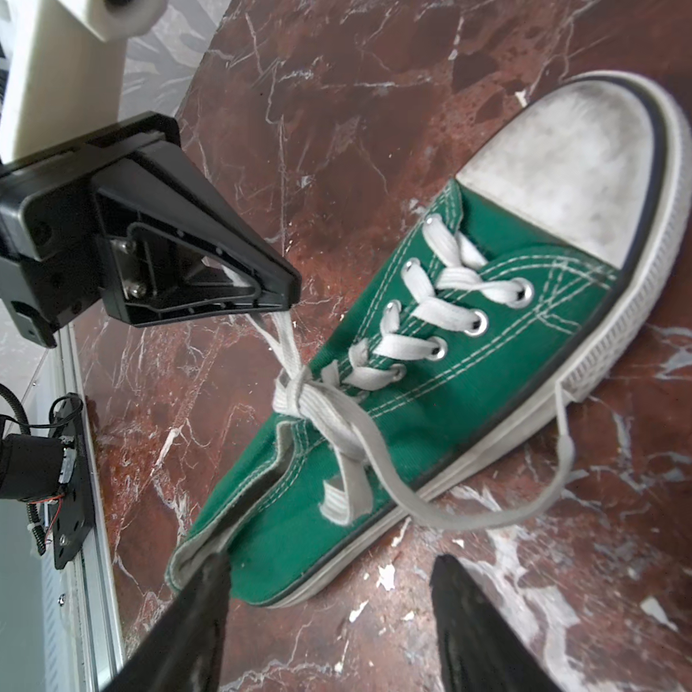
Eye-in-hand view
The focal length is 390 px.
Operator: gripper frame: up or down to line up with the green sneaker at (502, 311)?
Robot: Up.
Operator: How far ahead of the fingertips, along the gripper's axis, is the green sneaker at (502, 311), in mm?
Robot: 65 mm.
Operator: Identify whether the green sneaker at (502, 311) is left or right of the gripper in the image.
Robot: Right.
